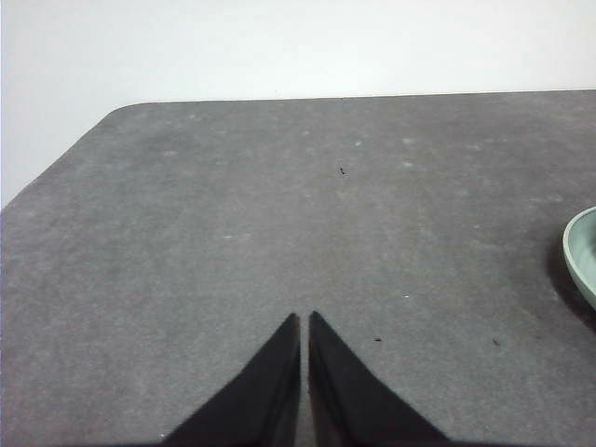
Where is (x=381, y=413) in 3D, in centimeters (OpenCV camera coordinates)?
(1.3, 3.3, 7.3)

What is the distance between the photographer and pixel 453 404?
23.0cm

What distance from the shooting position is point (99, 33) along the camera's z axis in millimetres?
633

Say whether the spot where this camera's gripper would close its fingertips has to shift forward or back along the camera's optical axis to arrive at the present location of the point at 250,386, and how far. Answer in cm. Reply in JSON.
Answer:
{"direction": "back", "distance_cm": 4.1}

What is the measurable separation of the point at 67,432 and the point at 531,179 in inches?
17.87

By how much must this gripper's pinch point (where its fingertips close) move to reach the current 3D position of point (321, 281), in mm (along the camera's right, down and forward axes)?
(12, 13, 192)

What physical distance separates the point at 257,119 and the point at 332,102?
0.134 m

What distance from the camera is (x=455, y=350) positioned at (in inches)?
10.22

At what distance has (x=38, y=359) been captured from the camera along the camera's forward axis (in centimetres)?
25.9

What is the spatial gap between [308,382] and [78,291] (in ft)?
0.608

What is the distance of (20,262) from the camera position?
1.119 ft

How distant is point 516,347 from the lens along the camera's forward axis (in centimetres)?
26.1

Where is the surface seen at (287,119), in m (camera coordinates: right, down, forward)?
(-0.026, -0.153, 0.617)

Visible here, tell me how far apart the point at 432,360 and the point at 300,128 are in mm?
401

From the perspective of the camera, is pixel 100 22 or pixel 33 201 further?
pixel 100 22

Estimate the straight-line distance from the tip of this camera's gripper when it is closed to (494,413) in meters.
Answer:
0.158

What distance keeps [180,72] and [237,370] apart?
549mm

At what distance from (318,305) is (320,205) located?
0.138 m

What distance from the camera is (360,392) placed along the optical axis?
7.9cm

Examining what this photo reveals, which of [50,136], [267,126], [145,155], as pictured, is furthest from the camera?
[50,136]

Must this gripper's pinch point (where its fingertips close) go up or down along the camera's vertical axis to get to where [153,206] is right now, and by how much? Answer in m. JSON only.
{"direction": "up", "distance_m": 0.047}

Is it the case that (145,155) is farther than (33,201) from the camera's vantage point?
Yes

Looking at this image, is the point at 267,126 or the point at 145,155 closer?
the point at 145,155

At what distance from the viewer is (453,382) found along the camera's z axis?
24.1cm

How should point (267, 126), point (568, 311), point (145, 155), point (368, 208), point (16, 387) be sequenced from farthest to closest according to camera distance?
point (267, 126) → point (145, 155) → point (368, 208) → point (568, 311) → point (16, 387)

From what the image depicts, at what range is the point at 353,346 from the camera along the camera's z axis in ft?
0.863

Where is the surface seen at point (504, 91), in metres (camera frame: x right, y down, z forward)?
(0.330, -0.219, 0.704)
